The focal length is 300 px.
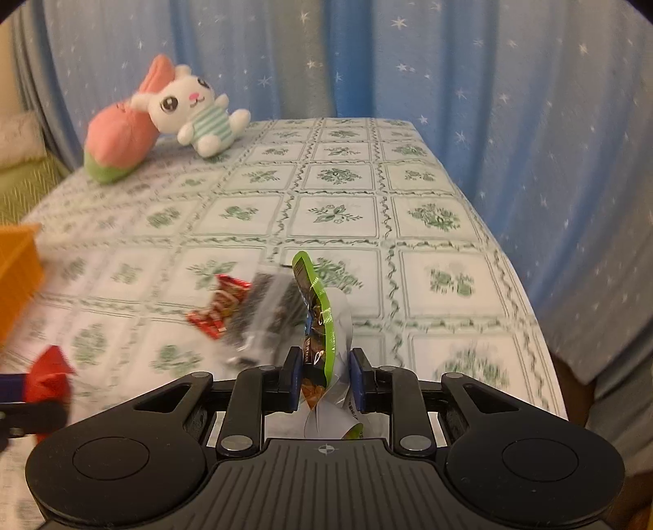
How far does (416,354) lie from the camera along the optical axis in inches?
7.57

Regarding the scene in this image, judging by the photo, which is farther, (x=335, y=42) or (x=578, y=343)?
(x=578, y=343)

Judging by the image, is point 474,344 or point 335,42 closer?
point 474,344

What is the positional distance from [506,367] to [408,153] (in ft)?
1.10

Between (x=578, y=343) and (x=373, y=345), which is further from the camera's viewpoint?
(x=578, y=343)

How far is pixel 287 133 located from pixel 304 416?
48.7 cm

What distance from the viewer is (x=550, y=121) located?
1.449 feet

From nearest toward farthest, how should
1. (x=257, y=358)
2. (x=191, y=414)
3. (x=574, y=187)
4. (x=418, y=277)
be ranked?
(x=191, y=414) → (x=257, y=358) → (x=418, y=277) → (x=574, y=187)

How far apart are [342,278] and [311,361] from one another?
12.1 cm

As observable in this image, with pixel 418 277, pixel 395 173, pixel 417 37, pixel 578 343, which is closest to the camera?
pixel 418 277

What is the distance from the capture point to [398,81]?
53.2 cm

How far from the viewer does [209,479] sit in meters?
0.05

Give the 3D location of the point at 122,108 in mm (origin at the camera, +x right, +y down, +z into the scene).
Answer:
(-354, -303, 378)

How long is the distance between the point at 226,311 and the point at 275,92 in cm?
64.4

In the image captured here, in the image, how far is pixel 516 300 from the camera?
21.7 cm

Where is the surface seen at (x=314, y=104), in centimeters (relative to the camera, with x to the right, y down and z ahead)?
(-2.2, -36.8, 55.5)

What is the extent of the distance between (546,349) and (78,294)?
1.422ft

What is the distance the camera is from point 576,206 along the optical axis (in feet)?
1.65

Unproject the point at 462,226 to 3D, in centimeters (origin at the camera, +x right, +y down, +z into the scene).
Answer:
(13.8, -5.6, 28.2)

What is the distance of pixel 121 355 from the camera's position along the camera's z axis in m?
0.20

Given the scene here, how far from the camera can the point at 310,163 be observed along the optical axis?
0.40 m

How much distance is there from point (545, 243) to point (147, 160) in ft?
2.96

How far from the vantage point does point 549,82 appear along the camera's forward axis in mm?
391
